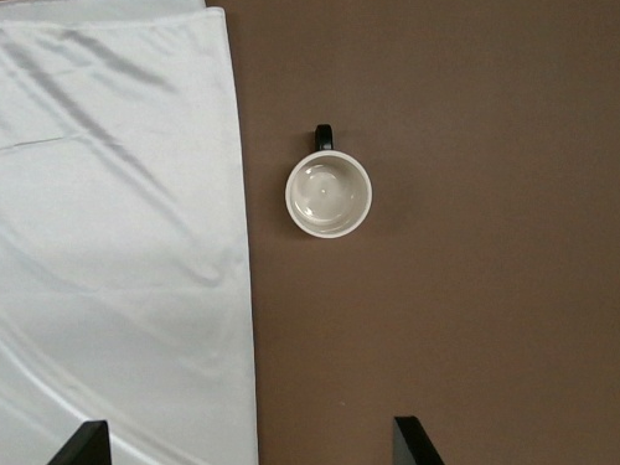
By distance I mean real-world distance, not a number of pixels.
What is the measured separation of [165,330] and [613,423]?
1.921ft

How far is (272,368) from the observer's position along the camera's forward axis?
615mm

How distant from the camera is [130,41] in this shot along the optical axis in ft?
1.87

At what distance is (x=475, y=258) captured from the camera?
60.2cm

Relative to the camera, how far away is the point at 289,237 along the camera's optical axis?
59.8 centimetres

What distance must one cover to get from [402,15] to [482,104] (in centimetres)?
14.3

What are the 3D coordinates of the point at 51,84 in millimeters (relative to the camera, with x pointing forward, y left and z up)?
(567, 312, 178)

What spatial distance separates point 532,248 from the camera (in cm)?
60.4

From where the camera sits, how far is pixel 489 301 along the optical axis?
1.993 ft

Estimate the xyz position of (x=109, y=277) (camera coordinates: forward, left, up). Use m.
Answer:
(0.582, 0.249, -0.056)

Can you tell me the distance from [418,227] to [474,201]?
0.07 meters

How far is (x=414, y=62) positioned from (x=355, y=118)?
9.5cm

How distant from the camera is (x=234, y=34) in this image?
577 mm

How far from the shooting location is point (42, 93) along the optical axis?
1.857 ft

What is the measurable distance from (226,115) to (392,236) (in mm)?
250

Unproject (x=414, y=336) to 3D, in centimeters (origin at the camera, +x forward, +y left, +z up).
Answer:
(60.9, -13.2, -13.2)

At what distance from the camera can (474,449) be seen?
2.050 feet

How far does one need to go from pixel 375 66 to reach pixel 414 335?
33.4 cm
